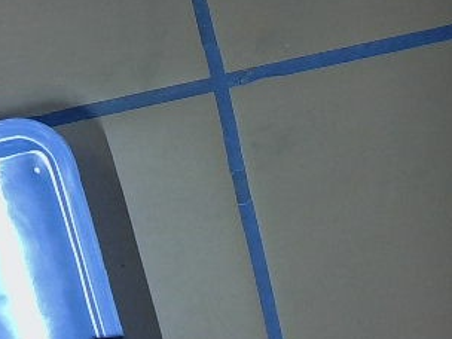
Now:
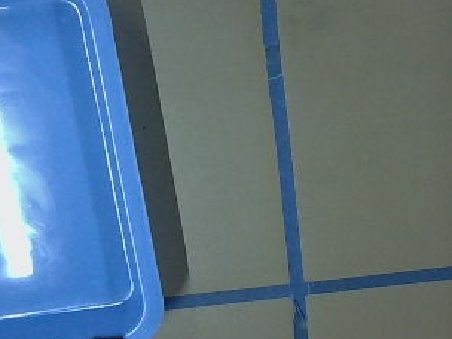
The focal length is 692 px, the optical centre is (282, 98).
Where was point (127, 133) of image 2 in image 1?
[102, 275]
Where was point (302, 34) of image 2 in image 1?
[266, 159]
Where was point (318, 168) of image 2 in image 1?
[298, 289]
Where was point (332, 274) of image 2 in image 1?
out of view
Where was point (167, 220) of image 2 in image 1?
out of view
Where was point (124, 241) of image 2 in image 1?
out of view
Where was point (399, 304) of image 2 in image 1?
out of view
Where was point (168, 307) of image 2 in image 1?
out of view
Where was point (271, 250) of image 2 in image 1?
out of view
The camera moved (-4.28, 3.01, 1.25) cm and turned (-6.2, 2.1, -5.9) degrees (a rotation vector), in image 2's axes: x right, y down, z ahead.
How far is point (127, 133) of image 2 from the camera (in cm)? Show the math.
In image 1: (102, 275)
Lens distortion: small
Corrected for the turn = (102, 275) rotated by (6.2, -2.1, 5.9) degrees = (65, 178)
Disparity in x = 65 - 127 = -62 px
Pixels from centre = 65 - 282 = -217 px
Depth = (focal length × move right - pixels from centre × move ahead) / disparity = (692 × (-4.28) - (-217) × 1.25) / (-62) = (-2961.76 - (-271.25)) / (-62) = -2690.51 / (-62) = 43.4 cm
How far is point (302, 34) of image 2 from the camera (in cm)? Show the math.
In image 1: (266, 159)
Lens distortion: small
Corrected for the turn = (266, 159) rotated by (6.2, -2.1, 5.9) degrees = (238, 81)
Disparity in x = 238 - 302 = -64 px
Pixels from centre = 238 - 282 = -44 px
Depth = (focal length × move right - pixels from centre × move ahead) / disparity = (692 × (-4.28) - (-44) × 1.25) / (-64) = (-2961.76 - (-55)) / (-64) = -2906.76 / (-64) = 45.4 cm
